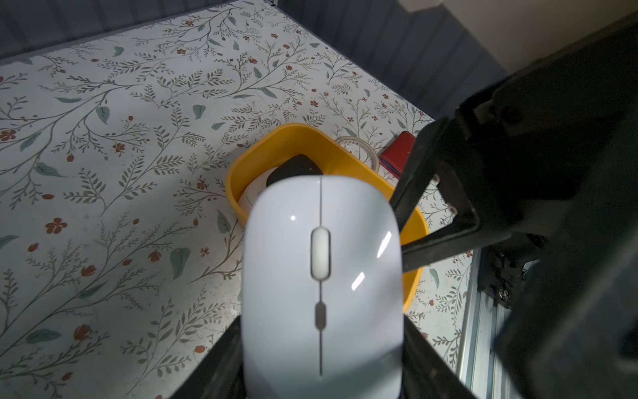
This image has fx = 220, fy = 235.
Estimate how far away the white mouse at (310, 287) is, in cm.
7.3
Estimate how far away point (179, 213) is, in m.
0.28
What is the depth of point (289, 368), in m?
0.07
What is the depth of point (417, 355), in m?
0.07
